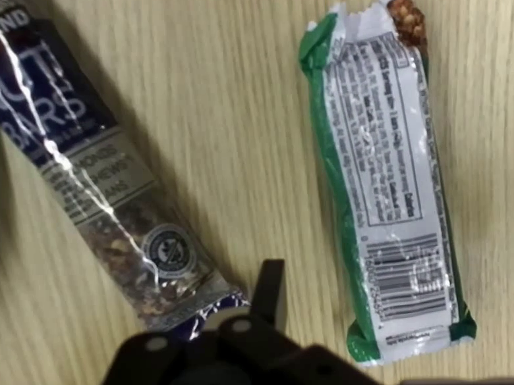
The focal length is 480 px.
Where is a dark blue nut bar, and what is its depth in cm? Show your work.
Pixel: (71, 154)
Edges: (40, 174), (115, 116)
Apparent size = √((115 − 40)² + (174 − 116)²) = 95 px
Real size ≈ 3.2 cm
Distance = focal length × real size / apparent size = 480 × 3.2 / 95 = 16.2 cm
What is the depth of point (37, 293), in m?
0.20
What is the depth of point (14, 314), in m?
0.20
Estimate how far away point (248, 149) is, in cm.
18.2
